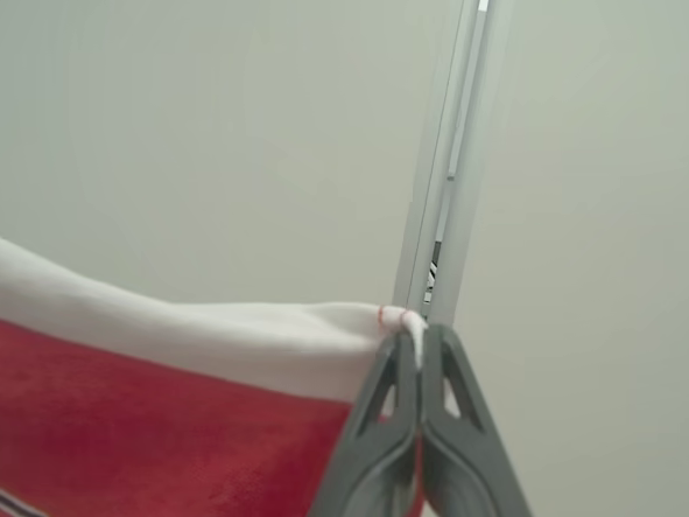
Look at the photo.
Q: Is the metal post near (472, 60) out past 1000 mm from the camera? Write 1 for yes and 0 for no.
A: 0
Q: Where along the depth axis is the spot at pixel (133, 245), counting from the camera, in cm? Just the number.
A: 83.8
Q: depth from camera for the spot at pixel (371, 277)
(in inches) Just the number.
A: 28.2
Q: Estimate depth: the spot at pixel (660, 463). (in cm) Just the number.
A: 56.7
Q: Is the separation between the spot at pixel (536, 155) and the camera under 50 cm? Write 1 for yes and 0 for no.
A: 0
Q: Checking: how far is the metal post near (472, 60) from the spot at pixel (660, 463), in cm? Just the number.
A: 51.4
